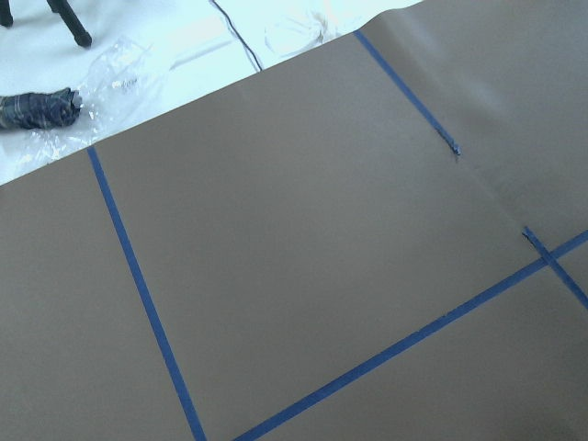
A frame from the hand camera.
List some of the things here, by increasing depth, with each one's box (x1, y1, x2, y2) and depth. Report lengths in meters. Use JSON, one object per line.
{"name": "blue tape strip", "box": [523, 227, 588, 310], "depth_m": 0.459}
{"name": "blue tape strip", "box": [354, 30, 461, 155], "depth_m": 0.599}
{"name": "dark plaid fabric roll", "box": [0, 87, 81, 130], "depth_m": 0.655}
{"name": "clear plastic bag", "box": [16, 38, 171, 175], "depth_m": 0.693}

